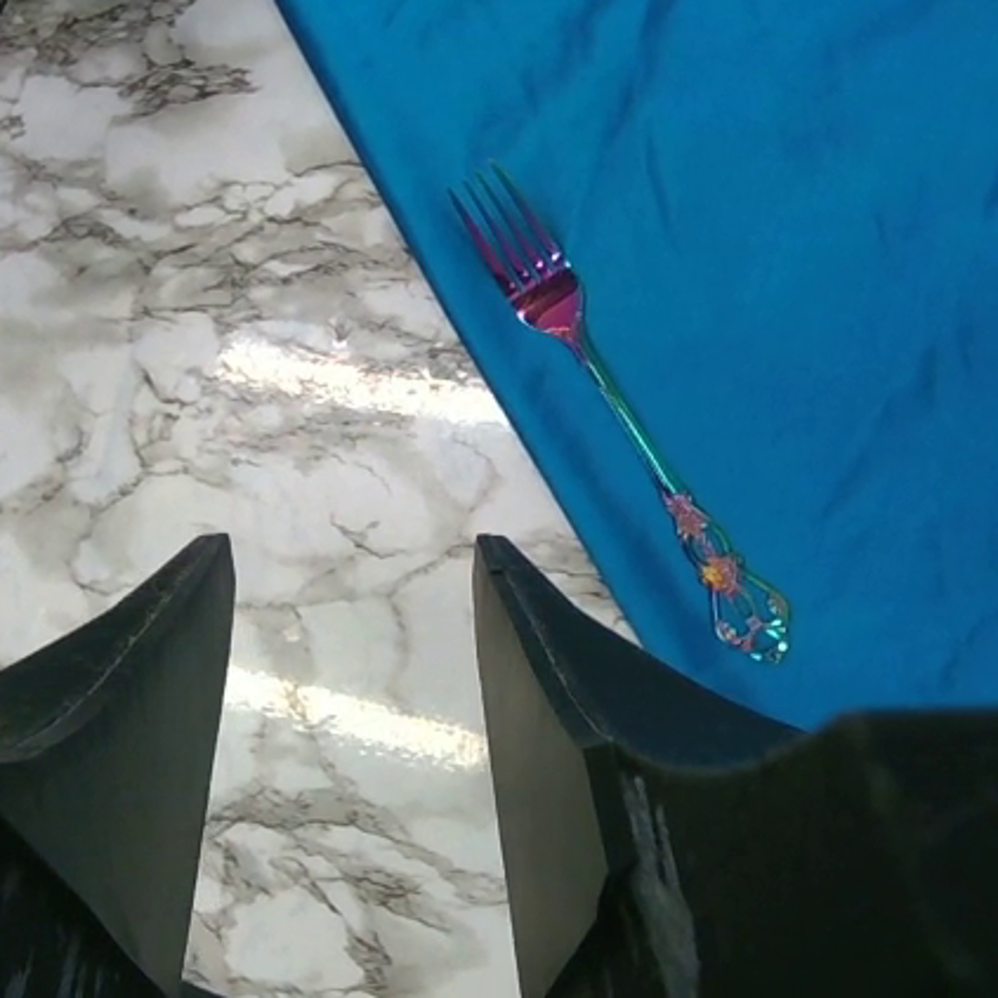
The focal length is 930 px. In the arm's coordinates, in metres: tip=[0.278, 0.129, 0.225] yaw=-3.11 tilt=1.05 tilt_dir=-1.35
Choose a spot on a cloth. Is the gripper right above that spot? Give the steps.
Cloth: pixel (815, 112)
Going straight down, the gripper lands at: (551, 563)
Gap right in the picture ≈ 0.102 m
Gap up in the picture ≈ 0.159 m
Picture right, in the arm's axes = (cos(yaw), sin(yaw)) = (cos(-3.11), sin(-3.11)) = (-1.000, -0.032)
Picture up, in the arm's axes = (-sin(yaw), cos(yaw)) = (0.032, -1.000)
Move = gap right * picture right + gap up * picture up = 0.102 * (-1.000, -0.032) + 0.159 * (0.032, -1.000) = (-0.097, -0.162) m
Target = tip + move = (0.278, 0.129) + (-0.097, -0.162) = (0.181, -0.033) m
Length of the move = sqrt((-0.097)^2 + (-0.162)^2) = 0.189 m
Lined up (within 0.02 m)? 0.189 >= 0.02, so no
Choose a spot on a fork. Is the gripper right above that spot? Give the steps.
Fork: pixel (527, 260)
Going straight down, the gripper lands at: (551, 563)
Gap right in the picture ≈ -0.003 m
Gap up in the picture ≈ 0.116 m
Picture right, in the arm's axes = (cos(yaw), sin(yaw)) = (cos(-3.11), sin(-3.11)) = (-1.000, -0.032)
Picture up, in the arm's axes = (-sin(yaw), cos(yaw)) = (0.032, -1.000)
Move = gap right * picture right + gap up * picture up = -0.003 * (-1.000, -0.032) + 0.116 * (0.032, -1.000) = (0.007, -0.116) m
Target = tip + move = (0.278, 0.129) + (0.007, -0.116) = (0.285, 0.013) m
Length of the move = sqrt(0.007^2 + (-0.116)^2) = 0.116 m
Lined up (within 0.02 m)? 0.116 >= 0.02, so no
